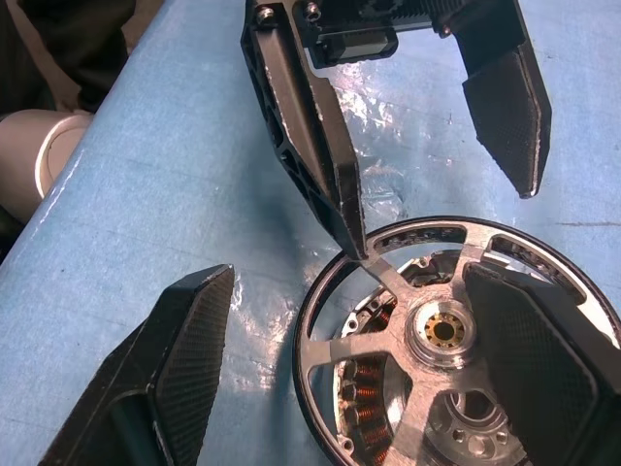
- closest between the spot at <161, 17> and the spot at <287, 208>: The spot at <287, 208>.
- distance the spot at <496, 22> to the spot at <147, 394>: 5.8 inches.
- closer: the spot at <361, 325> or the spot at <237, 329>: The spot at <361, 325>.
